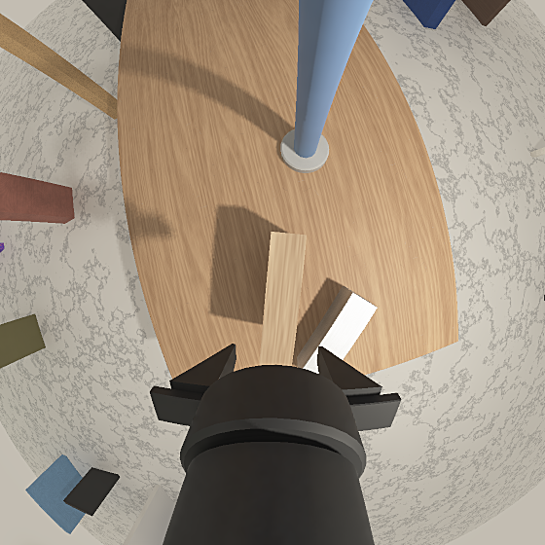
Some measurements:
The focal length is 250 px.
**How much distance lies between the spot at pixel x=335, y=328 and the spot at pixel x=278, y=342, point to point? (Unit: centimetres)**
13

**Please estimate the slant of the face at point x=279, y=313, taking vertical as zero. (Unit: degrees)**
90

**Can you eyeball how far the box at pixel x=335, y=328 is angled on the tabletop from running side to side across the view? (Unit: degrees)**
60

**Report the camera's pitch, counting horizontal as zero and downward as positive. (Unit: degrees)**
83

